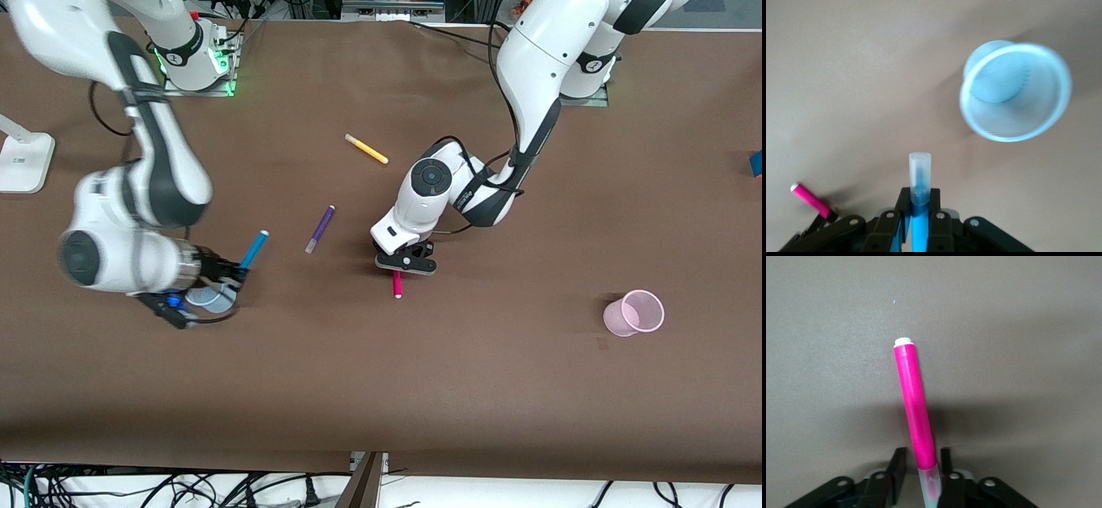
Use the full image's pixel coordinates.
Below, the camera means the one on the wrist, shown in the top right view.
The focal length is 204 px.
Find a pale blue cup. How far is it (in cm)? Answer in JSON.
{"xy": [1015, 97], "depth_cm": 26.1}
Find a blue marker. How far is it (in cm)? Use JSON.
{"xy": [920, 168], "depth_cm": 14.3}
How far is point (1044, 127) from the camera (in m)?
0.185
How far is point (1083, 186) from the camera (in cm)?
32.7
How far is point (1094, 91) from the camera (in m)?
0.259
